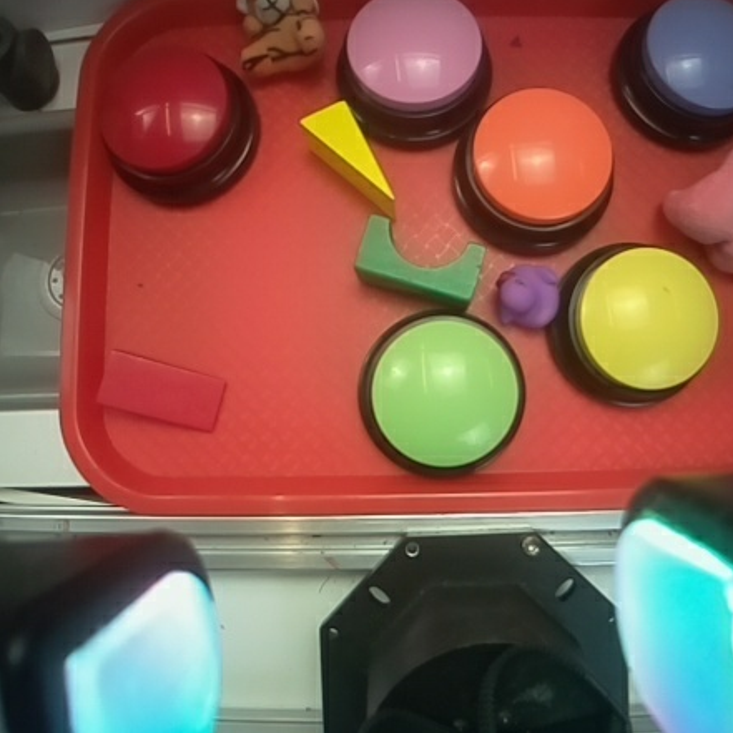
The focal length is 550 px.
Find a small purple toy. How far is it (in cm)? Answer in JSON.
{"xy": [529, 293], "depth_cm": 27.0}
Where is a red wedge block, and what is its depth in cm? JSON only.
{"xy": [163, 391], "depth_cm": 28.5}
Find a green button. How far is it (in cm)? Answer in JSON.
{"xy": [441, 391], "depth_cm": 25.9}
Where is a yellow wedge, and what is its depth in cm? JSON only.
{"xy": [351, 148], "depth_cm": 27.2}
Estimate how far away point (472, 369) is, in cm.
26.0
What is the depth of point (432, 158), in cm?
30.3
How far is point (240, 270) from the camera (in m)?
0.297
